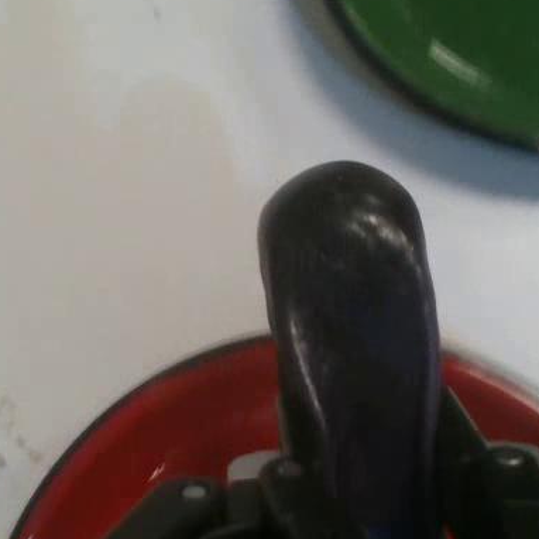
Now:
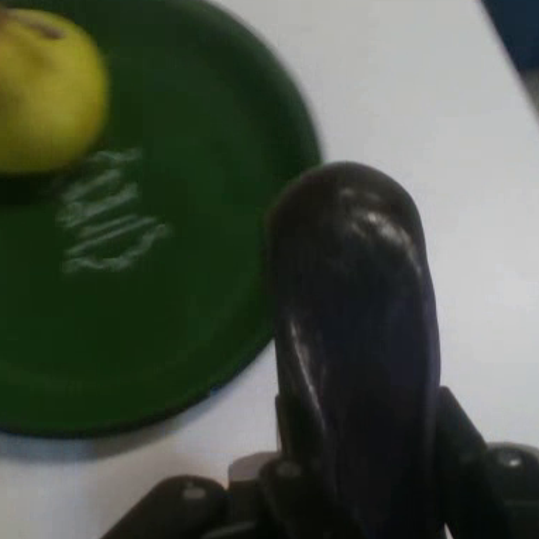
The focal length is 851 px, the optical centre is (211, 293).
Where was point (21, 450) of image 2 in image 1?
[521, 199]
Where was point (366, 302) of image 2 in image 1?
moved
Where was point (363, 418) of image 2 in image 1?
moved
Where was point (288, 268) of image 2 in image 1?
moved
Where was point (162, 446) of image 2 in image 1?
out of view
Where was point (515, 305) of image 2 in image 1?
out of view
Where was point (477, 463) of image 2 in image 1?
on the gripper
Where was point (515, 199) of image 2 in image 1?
out of view
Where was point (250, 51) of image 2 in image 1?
out of view
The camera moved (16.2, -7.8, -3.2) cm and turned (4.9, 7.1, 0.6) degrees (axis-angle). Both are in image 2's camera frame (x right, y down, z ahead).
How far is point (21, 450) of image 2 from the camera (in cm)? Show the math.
In image 1: (521, 199)
Lens distortion: small
Without the rotation = (521, 199) rotated by (-4.9, -7.1, -0.6) degrees = (404, 272)
Parallax in x = 404 - 21 = 383 px
Pixels from centre = 404 - 211 = 193 px
Depth = (focal length * move right - pixels from centre * move ahead) / parallax = (851 * 16.2 - 193 * (-3.2)) / 383 = (13786.2 - (-617.6)) / 383 = 14403.8 / 383 = 37.6 cm
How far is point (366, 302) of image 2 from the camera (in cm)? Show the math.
In image 1: it moved, so can't triangulate
Depth by eye: about 16.2 cm
